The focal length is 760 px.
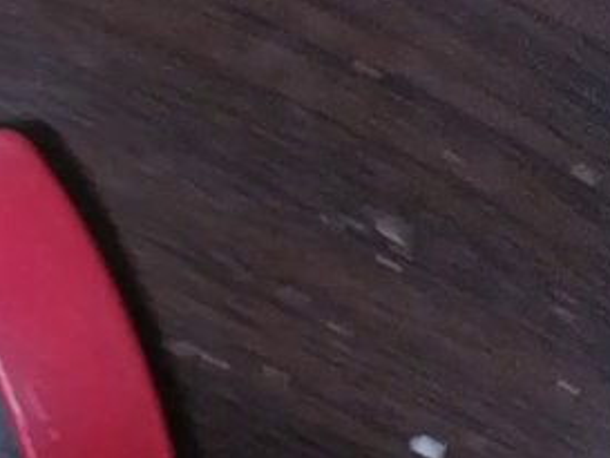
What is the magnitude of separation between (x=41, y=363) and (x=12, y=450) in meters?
0.012

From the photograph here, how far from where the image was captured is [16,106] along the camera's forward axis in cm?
8.0

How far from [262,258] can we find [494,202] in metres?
0.029

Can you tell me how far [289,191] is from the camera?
0.086m

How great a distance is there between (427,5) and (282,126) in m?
0.024

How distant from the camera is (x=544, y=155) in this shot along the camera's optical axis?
3.61 inches

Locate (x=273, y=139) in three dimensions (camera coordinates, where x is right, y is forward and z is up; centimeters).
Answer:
(-0.3, 8.5, 1.0)

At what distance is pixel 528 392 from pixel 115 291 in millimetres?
52

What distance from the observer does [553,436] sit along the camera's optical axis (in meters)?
0.092

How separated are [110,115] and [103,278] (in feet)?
0.060

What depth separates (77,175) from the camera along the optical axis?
0.267ft

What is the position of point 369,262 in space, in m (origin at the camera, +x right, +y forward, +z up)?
(0.007, 0.088, -0.004)

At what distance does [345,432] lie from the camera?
0.286 feet

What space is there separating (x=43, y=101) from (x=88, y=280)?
21 millimetres

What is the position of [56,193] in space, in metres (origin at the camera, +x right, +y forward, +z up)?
(-0.027, 0.079, 0.004)

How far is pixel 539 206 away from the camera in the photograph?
92mm

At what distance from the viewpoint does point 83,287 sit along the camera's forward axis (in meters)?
0.080

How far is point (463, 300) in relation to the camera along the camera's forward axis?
90 mm
